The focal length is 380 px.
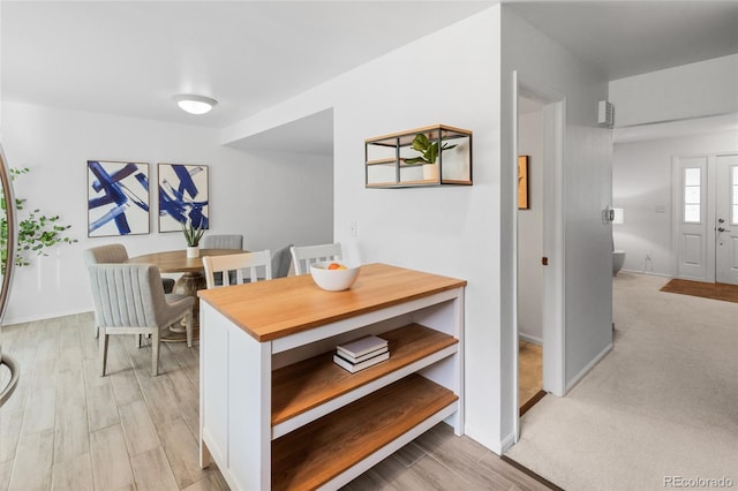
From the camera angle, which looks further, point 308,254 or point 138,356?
point 138,356

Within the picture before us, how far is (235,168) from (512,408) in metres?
4.96

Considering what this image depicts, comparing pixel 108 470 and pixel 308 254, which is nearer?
pixel 108 470

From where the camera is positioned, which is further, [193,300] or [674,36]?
[193,300]

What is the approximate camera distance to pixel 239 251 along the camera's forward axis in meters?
4.18

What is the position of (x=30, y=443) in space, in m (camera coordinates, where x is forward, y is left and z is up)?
(2.09, 1.88, -1.10)

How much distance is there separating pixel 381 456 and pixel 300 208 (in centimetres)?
507

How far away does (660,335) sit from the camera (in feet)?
12.3

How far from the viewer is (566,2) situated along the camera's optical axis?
6.55ft

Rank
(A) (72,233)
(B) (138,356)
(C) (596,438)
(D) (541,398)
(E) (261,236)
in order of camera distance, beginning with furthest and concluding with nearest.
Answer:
(E) (261,236), (A) (72,233), (B) (138,356), (D) (541,398), (C) (596,438)

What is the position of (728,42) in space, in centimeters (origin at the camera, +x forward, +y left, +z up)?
(250, -239, 135)

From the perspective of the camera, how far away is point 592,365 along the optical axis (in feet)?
9.96

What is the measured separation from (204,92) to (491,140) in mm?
2912

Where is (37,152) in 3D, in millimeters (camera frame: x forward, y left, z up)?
(4223, 3722, 1042)

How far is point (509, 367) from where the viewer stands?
83.3 inches

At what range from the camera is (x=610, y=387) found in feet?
8.94

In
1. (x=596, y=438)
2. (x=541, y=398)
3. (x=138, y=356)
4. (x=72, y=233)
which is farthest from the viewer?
(x=72, y=233)

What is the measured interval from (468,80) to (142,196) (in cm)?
441

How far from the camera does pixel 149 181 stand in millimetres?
4871

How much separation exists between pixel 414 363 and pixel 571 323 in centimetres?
145

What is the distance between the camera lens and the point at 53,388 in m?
2.69

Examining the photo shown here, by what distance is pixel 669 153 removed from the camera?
6426mm

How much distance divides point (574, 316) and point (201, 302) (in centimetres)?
251
